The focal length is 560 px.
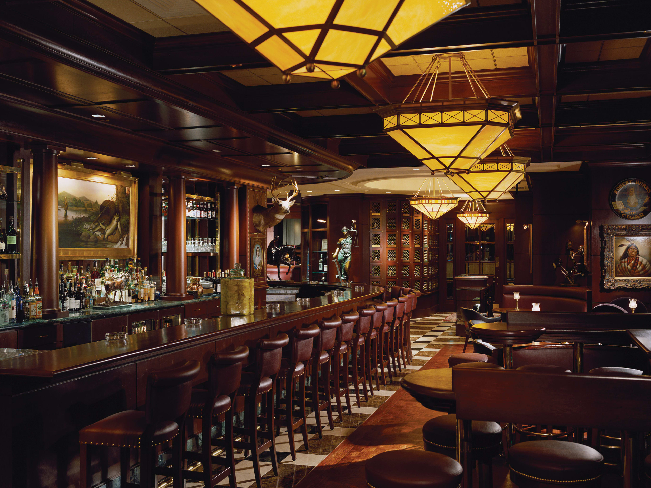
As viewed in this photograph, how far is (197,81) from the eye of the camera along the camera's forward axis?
5.10m

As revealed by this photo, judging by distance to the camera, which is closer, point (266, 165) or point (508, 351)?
point (508, 351)

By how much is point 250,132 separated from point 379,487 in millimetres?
4150

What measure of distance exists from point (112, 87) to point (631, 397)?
3.84 meters

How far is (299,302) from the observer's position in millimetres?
6367

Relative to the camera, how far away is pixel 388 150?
8516mm

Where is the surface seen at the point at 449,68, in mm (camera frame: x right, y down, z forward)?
(988, -1403, 4461)

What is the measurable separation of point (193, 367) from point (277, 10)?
75.7 inches

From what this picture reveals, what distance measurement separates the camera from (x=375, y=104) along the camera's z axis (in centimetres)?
542

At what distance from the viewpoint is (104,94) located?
4.34 m

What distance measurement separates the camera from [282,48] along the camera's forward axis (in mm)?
2018

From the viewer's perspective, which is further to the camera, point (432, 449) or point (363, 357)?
point (363, 357)

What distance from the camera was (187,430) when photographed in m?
4.16

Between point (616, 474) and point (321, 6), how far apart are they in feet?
13.1

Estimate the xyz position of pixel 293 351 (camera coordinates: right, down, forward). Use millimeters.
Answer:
(-253, 862, 4477)

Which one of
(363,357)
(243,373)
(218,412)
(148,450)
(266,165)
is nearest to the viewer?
(148,450)

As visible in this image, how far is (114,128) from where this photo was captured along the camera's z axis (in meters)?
5.79

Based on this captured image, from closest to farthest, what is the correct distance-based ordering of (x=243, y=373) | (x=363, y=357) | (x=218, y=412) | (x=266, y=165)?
(x=218, y=412), (x=243, y=373), (x=363, y=357), (x=266, y=165)

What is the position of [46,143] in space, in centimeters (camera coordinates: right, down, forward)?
(-261, -94, 523)

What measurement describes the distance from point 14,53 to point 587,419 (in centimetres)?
383

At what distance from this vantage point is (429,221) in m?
15.5

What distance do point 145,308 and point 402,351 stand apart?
11.7ft

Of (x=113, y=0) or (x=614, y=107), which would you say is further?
(x=614, y=107)
